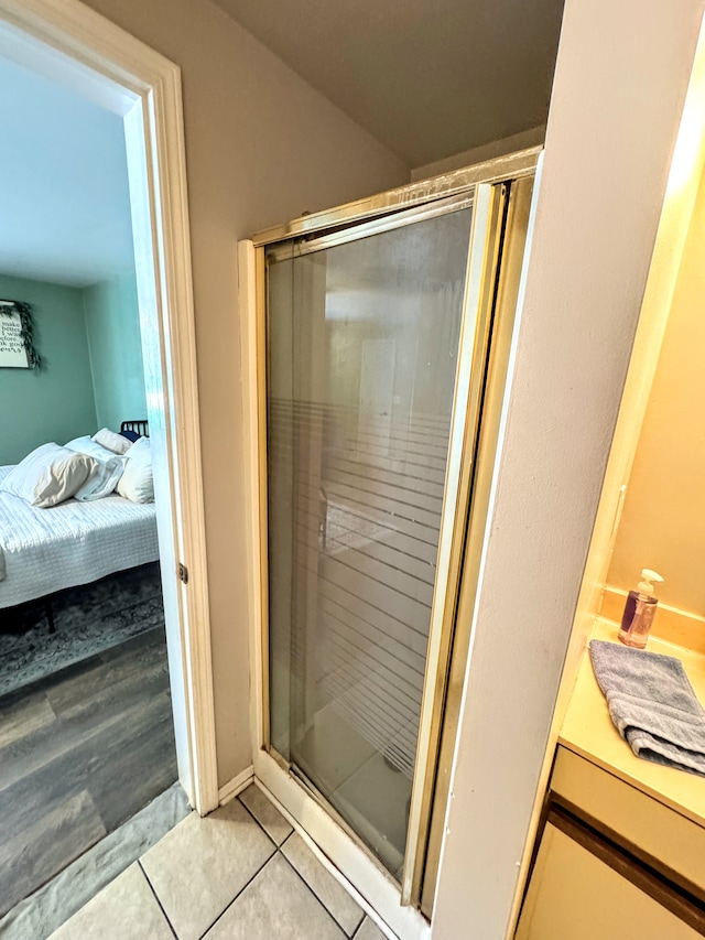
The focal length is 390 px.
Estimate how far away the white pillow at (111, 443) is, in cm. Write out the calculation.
Edges: (95, 433), (129, 449)
Actual size ≈ 33.1 cm
Size in pixels = √((129 - 95)² + (449 - 433)²) = 38 px
Depth = focal length × actual size / size in pixels = 390 × 33.1 / 38 = 339.7 cm
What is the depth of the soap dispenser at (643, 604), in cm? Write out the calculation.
Edges: (649, 569), (630, 646)
Actual size ≈ 20.1 cm
Size in pixels = √((649 - 630)² + (646 - 569)²) = 79 px
Depth = focal length × actual size / size in pixels = 390 × 20.1 / 79 = 99.2 cm
